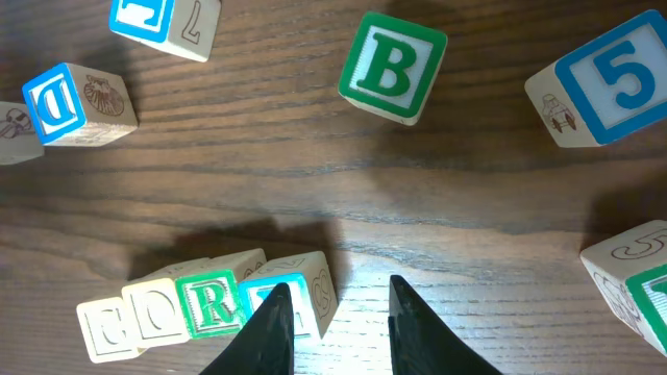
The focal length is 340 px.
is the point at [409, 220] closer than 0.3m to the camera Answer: Yes
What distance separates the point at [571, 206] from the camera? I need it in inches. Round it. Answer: 5in
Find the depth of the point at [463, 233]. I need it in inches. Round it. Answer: 6in
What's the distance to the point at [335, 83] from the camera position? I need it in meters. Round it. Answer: 0.15m
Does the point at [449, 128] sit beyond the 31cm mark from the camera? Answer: No
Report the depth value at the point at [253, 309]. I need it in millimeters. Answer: 138mm
